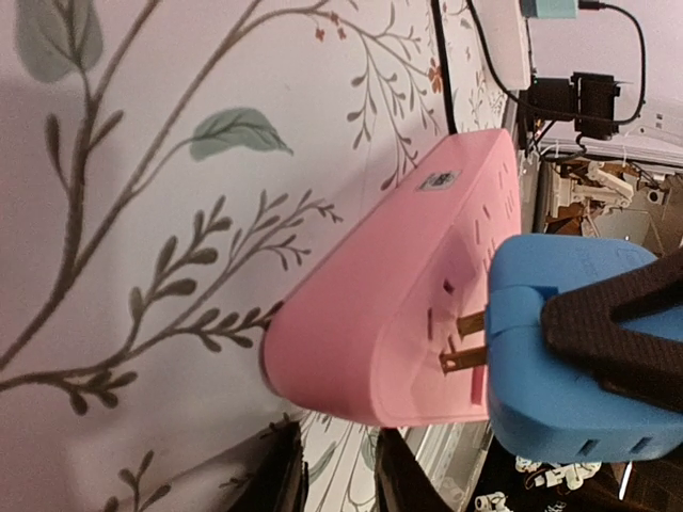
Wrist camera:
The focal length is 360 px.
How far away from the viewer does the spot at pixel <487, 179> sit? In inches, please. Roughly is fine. Around 5 in
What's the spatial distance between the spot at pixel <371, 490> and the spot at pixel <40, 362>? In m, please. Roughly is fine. Around 0.16 m
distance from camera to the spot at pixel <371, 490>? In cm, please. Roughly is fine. Around 15 cm
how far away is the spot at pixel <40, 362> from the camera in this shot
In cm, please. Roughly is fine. Around 4 cm
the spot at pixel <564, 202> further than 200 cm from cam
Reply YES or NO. NO
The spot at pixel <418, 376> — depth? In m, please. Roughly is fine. Around 0.08 m
